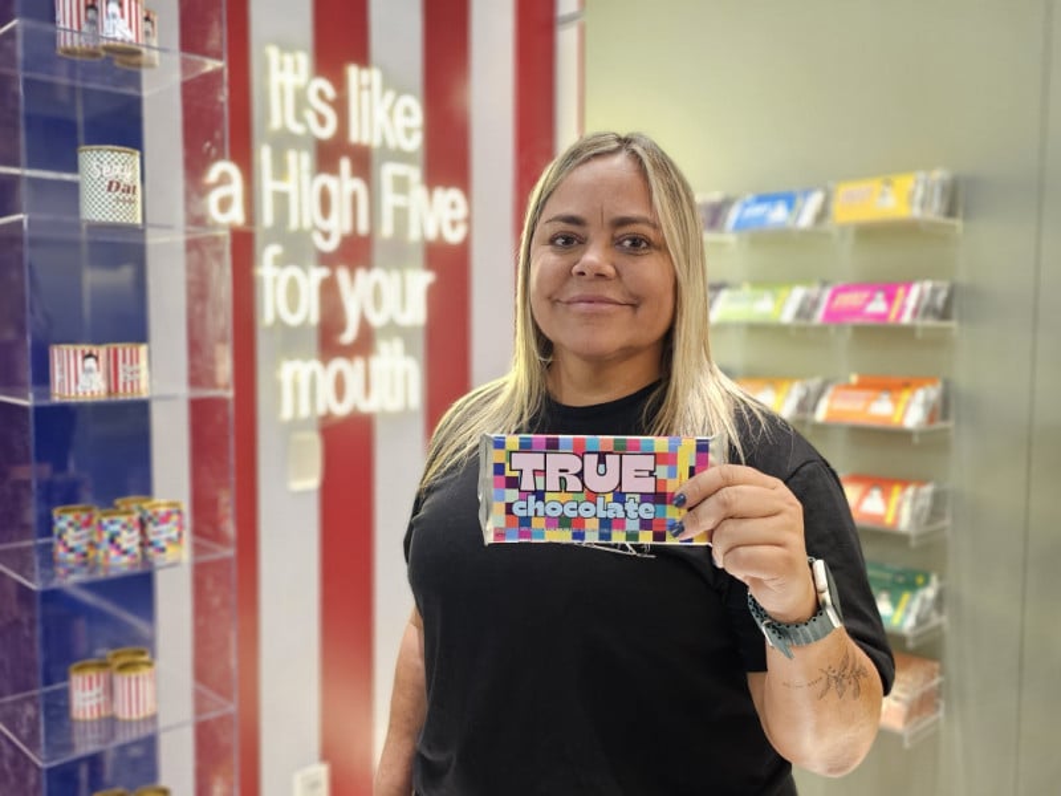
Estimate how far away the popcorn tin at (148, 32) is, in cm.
248.8
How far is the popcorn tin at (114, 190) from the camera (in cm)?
237.9
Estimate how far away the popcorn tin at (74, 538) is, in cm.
242.6
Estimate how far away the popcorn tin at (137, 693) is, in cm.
251.0
